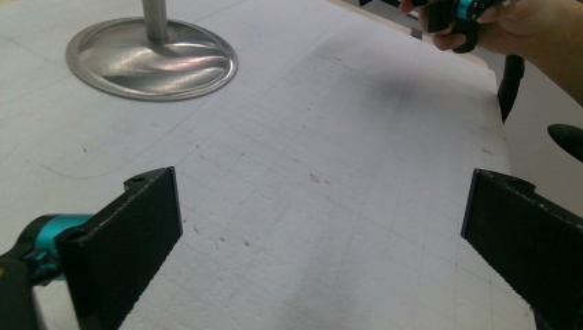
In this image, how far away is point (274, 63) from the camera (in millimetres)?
326

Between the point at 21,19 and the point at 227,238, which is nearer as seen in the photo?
the point at 227,238

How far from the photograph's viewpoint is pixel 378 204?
0.224m

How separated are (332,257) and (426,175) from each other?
0.129m

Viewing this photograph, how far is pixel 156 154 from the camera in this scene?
207 mm

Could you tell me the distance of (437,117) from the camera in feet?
1.083

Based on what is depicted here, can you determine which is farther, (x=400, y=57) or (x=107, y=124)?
(x=400, y=57)

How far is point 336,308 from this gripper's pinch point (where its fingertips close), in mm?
90

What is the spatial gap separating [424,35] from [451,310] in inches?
20.51

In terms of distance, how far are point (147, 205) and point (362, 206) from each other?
0.169 meters

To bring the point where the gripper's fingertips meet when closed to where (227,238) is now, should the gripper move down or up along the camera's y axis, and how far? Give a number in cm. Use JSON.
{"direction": "down", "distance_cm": 3.6}

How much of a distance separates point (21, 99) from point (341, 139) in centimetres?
24.5

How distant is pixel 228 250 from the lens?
17.3 cm

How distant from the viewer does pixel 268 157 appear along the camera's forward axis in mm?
231

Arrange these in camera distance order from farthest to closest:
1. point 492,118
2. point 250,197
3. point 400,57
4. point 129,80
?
point 400,57 > point 492,118 > point 129,80 > point 250,197

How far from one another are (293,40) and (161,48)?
0.164 metres

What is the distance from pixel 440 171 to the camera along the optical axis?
0.268 meters

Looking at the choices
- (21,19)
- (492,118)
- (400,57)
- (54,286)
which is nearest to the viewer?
(54,286)

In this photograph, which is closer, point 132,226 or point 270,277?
point 132,226

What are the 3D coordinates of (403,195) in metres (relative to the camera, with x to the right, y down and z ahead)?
(0.088, 0.024, 0.236)

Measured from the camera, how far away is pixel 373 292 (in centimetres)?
17.6

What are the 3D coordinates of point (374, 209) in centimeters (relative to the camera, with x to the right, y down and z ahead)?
(6.1, 3.3, 22.0)

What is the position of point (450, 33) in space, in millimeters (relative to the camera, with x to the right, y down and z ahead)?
(157, -130, 293)

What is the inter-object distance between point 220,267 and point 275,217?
47mm

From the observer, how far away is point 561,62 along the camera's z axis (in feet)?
1.002

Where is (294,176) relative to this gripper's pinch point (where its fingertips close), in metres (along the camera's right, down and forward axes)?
(-0.007, 0.001, 0.110)

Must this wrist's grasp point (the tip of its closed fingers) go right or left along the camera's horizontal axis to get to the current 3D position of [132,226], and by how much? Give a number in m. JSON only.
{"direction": "left", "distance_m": 0.047}
